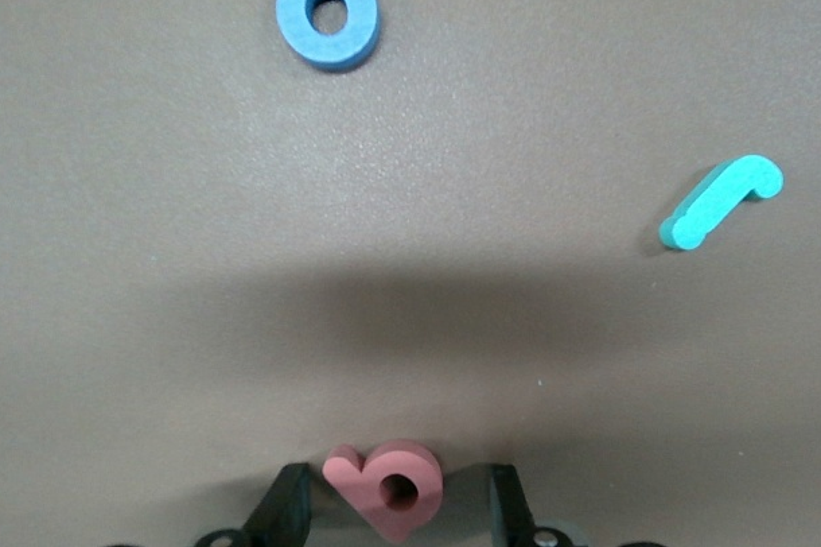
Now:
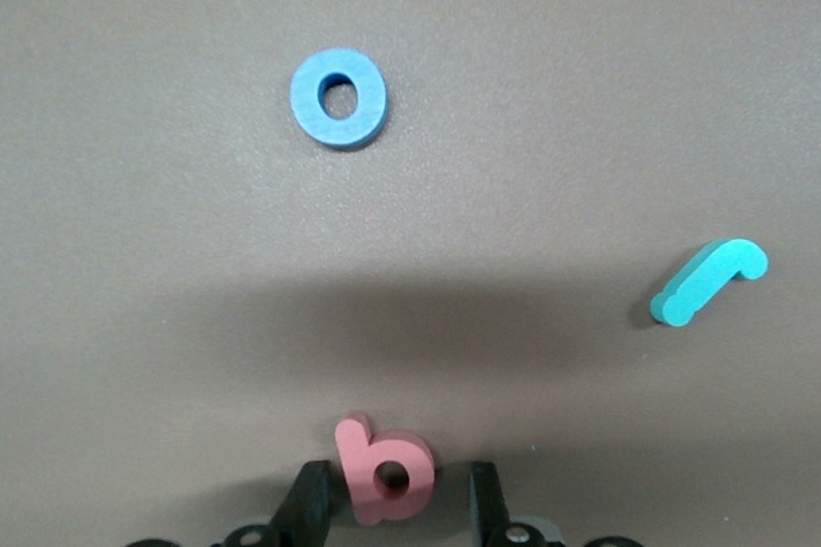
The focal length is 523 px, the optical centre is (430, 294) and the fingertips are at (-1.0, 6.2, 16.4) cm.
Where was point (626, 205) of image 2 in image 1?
[633, 124]
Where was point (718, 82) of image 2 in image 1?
out of view
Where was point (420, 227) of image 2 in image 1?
[417, 152]
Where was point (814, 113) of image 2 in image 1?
out of view
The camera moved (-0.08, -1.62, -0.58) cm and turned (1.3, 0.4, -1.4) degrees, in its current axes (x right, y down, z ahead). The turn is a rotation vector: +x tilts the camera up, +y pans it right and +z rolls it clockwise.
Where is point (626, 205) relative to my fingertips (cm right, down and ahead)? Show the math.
In image 1: (633, 124)
Lens distortion: small
Without the rotation = (633, 124) rotated by (-1.3, -0.4, 1.4) degrees = (631, 142)
Shift in y = 142 - 205 = -63 px
Pixels from centre = 142 - 294 = -152 px
Depth = (focal length × move down - pixels from centre × move ahead) / shift = (523 × (-1.62) - (-152) × (-0.58)) / (-63) = (-847.26 - 88.16) / (-63) = -935.42 / (-63) = 14.8 cm
Right of the camera = (x - centre x) × depth / focal length = (626 - 430) × 14.8 / 523 = 5.5 cm
Down from the camera = (y - centre y) × depth / focal length = (205 - 294) × 14.8 / 523 = -2.5 cm
From the fingertips = (right, down, depth) - fingertips = (5.5, -2.5, 14.8) - (-1.0, 6.2, 16.4) = (6.5, -8.7, -1.6) cm
Between the fingers? no
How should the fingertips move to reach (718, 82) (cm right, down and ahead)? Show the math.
In image 1: out of view, so can't triangulate
Depth ≈ 14.5 cm
Right of the camera = (x - centre x) × depth / focal length = (718 - 430) × 14.5 / 523 = 8.0 cm
Down from the camera = (y - centre y) × depth / focal length = (82 - 294) × 14.5 / 523 = -5.9 cm
From the fingertips = (right, down, depth) - fingertips = (8.0, -5.9, 14.5) - (-1.0, 6.2, 16.4) = (9.0, -12.1, -1.9) cm
Between the fingers? no
